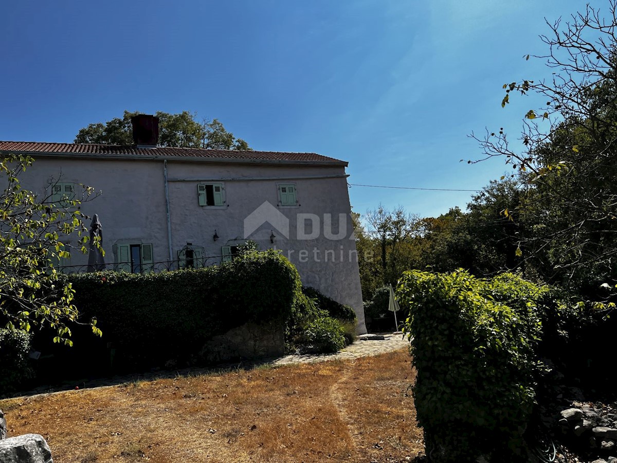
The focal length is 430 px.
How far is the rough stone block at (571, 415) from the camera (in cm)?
601.2
